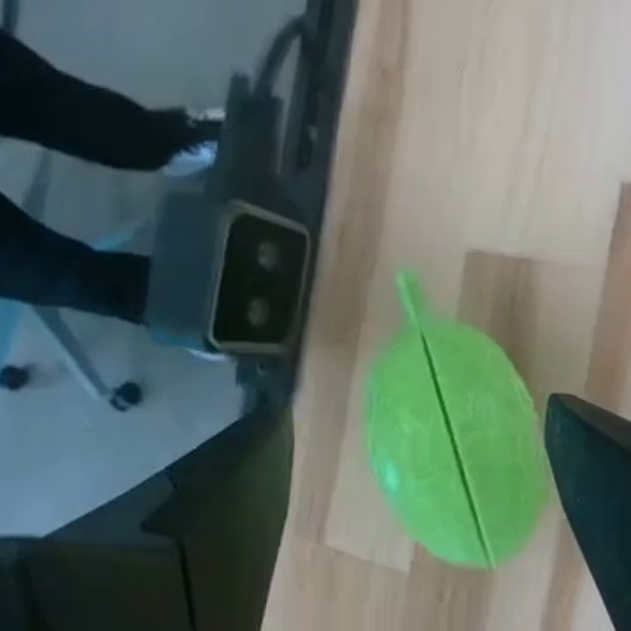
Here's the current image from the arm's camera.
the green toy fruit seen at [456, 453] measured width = 5 centimetres
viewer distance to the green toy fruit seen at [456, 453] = 14 centimetres
